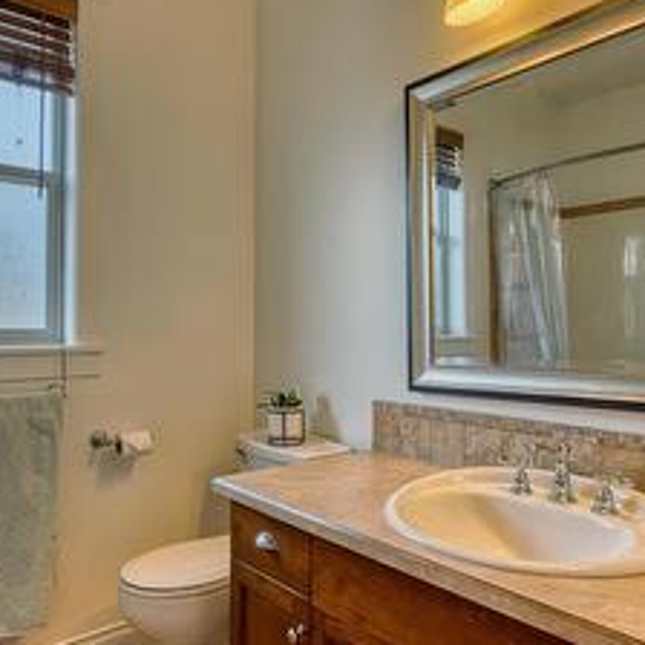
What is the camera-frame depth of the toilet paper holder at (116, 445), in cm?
197.0
